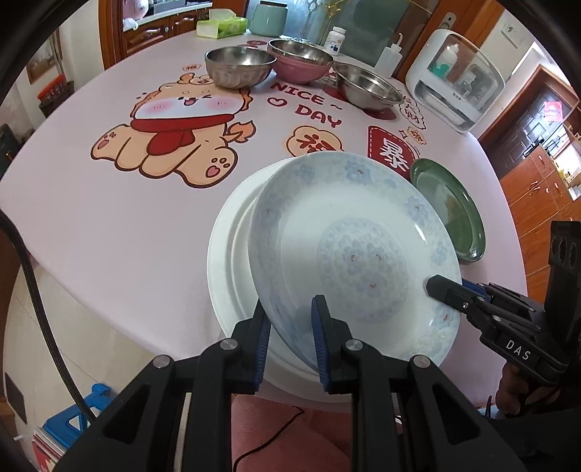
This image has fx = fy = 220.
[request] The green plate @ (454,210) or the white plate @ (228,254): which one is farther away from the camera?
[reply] The green plate
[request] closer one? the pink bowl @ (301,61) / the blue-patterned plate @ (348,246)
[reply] The blue-patterned plate
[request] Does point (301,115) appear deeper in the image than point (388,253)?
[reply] Yes
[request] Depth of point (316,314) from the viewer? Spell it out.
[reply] One hundred three millimetres
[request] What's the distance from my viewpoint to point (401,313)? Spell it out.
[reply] One hundred forty-eight millimetres
